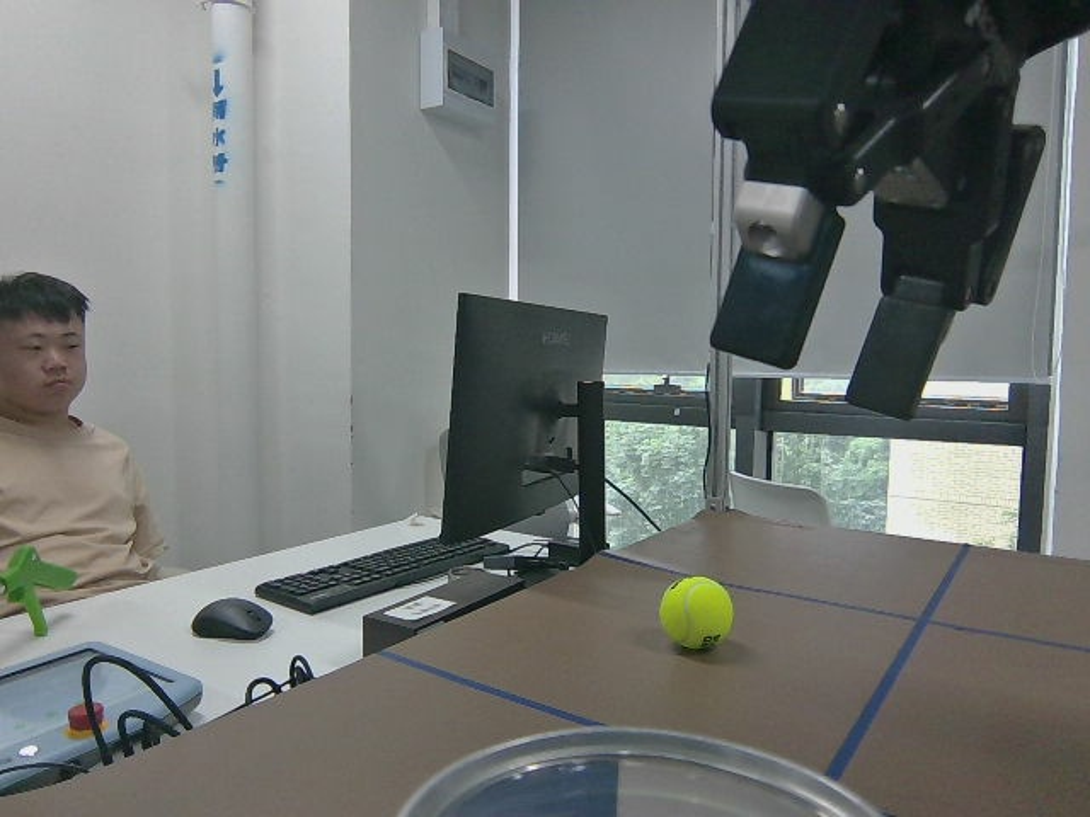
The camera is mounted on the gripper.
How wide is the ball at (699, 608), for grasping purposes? approximately 6.8 centimetres
